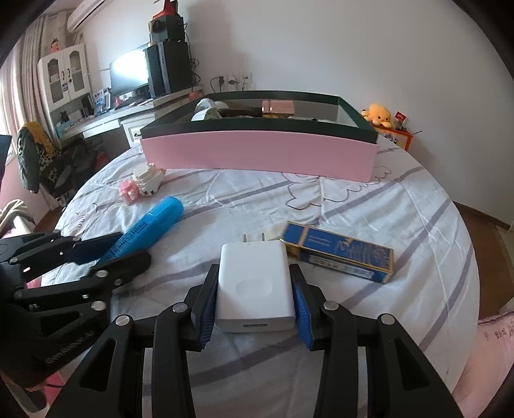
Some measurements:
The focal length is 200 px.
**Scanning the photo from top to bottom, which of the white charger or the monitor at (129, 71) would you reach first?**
The monitor.

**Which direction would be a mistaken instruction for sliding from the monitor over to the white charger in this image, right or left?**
Left.

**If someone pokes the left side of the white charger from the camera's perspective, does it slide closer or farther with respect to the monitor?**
Farther.

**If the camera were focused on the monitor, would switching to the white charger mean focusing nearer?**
Yes.

